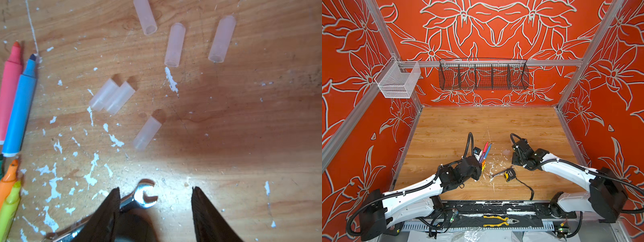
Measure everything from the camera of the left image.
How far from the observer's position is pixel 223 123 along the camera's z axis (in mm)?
142

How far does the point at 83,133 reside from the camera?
6.41 inches

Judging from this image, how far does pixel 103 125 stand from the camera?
15.9cm

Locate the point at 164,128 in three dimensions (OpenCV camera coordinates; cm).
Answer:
(0.3, 0.8, 15.0)

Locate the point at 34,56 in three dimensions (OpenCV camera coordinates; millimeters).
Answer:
(-159, -75, 162)

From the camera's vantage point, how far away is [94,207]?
0.164 m

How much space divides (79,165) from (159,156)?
0.101m

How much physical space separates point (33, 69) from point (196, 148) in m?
0.217

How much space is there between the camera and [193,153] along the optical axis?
0.482 feet

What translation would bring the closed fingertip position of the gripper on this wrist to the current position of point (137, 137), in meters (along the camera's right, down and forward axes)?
(-0.023, -0.031, 0.058)

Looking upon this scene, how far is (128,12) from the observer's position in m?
0.151

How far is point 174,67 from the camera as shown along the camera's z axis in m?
0.146

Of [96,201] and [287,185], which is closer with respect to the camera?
[287,185]

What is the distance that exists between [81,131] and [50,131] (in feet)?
0.144

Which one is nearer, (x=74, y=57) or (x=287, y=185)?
(x=287, y=185)

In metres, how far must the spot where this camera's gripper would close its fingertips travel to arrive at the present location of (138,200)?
0.068

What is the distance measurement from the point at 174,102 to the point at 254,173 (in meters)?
0.104

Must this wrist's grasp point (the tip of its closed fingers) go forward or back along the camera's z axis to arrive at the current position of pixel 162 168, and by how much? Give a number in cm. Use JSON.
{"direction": "forward", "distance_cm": 5.6}

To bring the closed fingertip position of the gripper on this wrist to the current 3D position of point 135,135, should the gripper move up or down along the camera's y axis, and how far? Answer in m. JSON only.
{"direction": "up", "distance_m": 0.032}

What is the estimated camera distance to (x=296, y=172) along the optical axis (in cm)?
13.6

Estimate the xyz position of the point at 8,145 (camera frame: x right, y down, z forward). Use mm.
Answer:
(-189, 29, 162)

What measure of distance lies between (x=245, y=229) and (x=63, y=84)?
0.833ft

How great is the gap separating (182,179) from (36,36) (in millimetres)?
246

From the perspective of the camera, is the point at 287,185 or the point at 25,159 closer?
the point at 287,185

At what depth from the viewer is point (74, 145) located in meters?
0.165
